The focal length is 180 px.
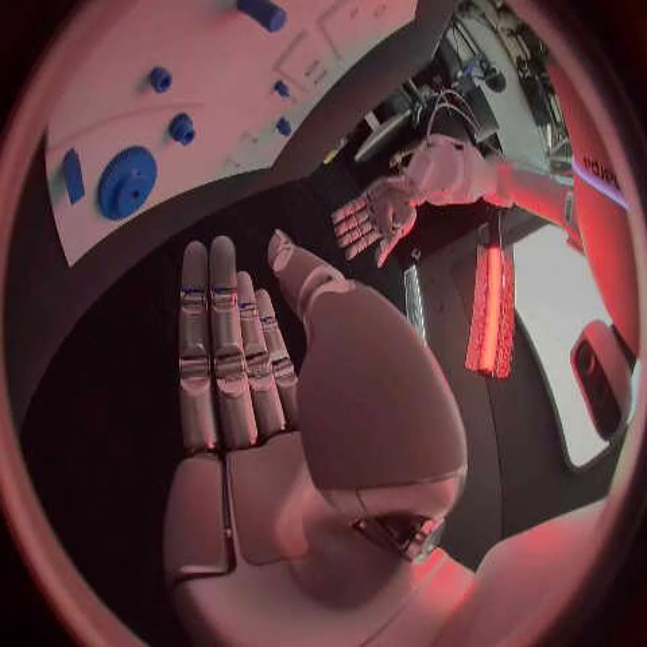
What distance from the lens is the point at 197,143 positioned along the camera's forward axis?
0.141 m

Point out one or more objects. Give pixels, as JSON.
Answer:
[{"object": "disc", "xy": [126, 182]}]

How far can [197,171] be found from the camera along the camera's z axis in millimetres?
182

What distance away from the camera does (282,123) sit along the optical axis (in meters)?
0.240
